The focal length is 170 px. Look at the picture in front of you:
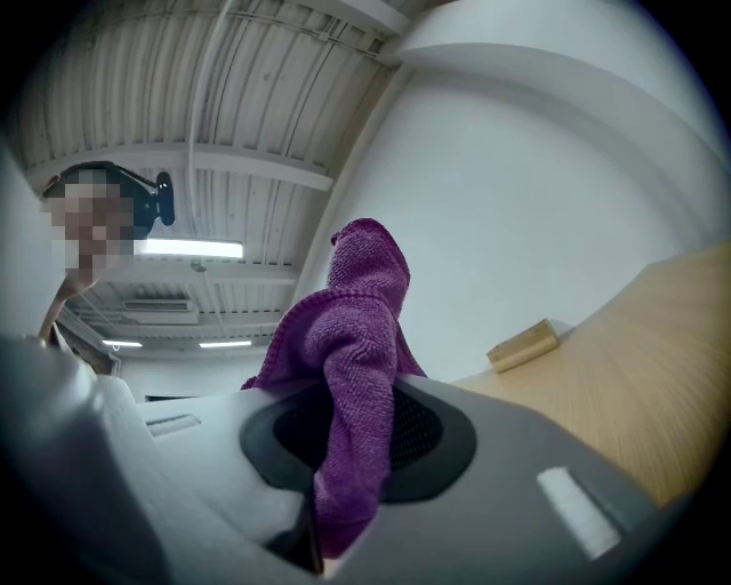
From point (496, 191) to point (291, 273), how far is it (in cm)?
260.9

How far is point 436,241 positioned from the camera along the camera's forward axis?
0.800m

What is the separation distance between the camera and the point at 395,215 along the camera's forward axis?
1024 millimetres

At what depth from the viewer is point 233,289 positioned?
2490 millimetres

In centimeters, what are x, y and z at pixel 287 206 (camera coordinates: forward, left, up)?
(181.2, 88.1, 93.2)

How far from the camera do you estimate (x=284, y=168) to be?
124.6 centimetres

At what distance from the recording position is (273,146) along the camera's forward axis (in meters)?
1.235

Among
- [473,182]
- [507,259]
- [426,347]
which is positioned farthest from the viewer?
[426,347]

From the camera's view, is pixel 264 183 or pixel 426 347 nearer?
pixel 426 347

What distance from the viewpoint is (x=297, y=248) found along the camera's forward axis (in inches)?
93.82

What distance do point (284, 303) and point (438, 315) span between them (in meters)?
3.202

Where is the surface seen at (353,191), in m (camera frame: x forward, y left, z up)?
(1.426, 0.087, 0.847)

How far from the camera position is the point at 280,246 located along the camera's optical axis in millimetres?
2250

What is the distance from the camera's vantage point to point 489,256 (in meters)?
0.596

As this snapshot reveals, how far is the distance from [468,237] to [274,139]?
1760mm

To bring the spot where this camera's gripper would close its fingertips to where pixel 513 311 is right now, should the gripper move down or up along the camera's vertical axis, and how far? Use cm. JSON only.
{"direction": "down", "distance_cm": 3.9}

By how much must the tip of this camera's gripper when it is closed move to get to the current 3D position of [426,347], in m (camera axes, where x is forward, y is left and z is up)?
(0.739, -0.337, -0.268)

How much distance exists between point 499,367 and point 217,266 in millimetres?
3002

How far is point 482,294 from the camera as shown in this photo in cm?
62.3

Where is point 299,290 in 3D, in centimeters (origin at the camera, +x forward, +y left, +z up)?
(255.5, 96.9, -6.5)

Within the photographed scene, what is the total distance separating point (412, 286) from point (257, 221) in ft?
6.351

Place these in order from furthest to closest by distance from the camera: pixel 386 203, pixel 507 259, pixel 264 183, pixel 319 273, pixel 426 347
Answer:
pixel 319 273
pixel 264 183
pixel 386 203
pixel 426 347
pixel 507 259

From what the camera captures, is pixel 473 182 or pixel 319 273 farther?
pixel 319 273

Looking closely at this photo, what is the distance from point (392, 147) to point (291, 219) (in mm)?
1467

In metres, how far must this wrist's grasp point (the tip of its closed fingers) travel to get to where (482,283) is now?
0.716

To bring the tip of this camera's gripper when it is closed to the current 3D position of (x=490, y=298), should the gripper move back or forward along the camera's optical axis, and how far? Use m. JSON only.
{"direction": "forward", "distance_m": 0.487}

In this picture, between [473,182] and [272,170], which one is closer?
[473,182]
